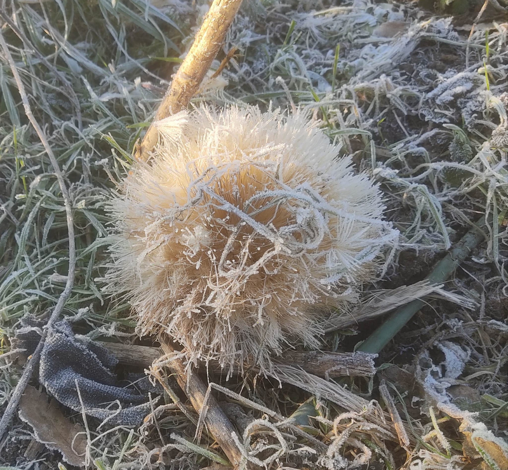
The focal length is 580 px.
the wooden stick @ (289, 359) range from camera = 10.2 inches
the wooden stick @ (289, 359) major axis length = 4.8 inches
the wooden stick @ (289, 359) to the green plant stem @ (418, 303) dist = 2.6 inches
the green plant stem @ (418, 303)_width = 0.4 inches
